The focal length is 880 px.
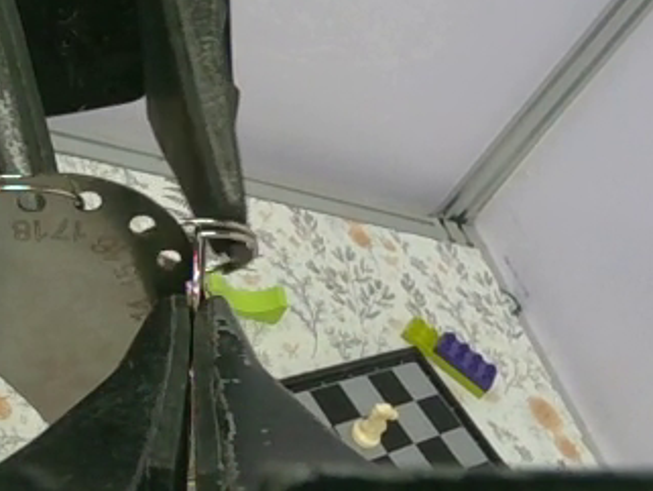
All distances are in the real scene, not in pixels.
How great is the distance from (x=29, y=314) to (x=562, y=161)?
37.97 inches

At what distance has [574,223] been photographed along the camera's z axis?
3.363ft

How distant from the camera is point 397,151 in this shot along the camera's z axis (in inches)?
42.25

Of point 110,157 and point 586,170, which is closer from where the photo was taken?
point 110,157

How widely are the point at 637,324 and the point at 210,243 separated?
86.0 cm

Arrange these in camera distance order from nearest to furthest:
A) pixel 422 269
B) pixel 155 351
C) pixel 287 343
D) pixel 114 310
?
pixel 155 351
pixel 114 310
pixel 287 343
pixel 422 269

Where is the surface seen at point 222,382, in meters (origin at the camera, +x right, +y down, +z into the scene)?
(-0.012, 0.016, 0.102)

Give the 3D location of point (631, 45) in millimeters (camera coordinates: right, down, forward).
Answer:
(326, -217, 999)

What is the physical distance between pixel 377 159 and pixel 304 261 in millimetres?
239

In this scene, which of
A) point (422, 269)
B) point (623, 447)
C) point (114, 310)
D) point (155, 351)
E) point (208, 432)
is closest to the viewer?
point (208, 432)

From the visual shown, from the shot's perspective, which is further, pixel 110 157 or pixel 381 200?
pixel 381 200

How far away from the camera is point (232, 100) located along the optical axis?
0.523ft

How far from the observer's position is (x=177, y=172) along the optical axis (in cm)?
16.3

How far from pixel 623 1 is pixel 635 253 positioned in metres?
0.273

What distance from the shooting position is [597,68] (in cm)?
102.4

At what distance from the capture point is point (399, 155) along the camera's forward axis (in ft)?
3.538

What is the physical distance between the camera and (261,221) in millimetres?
898

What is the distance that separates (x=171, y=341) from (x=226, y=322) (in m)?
0.013

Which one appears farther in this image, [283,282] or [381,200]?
[381,200]

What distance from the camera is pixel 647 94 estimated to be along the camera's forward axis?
969mm

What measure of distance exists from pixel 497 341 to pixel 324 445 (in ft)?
2.977

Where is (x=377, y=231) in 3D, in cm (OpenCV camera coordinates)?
(5.3, -1.7, 100.3)

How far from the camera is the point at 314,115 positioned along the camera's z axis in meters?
0.995
